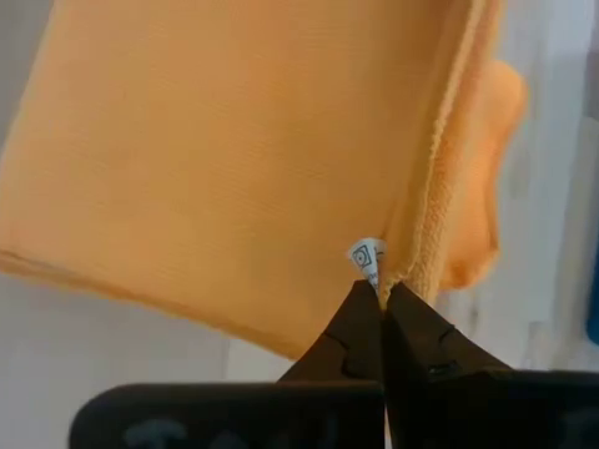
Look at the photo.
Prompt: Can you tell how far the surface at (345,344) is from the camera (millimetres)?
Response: 69 millimetres

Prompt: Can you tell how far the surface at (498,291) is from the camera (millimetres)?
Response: 222 millimetres

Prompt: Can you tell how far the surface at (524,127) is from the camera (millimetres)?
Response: 223 millimetres

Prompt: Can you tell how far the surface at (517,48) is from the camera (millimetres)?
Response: 217 millimetres

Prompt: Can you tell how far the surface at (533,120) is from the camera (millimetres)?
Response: 225 millimetres

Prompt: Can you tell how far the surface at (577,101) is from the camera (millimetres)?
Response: 239 millimetres

